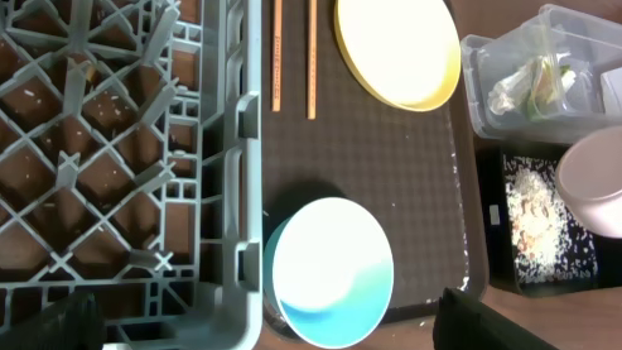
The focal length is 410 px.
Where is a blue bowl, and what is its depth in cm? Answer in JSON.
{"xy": [333, 271], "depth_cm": 37.4}
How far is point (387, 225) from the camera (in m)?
0.43
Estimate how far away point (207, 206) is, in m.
0.33
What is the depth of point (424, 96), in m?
0.48
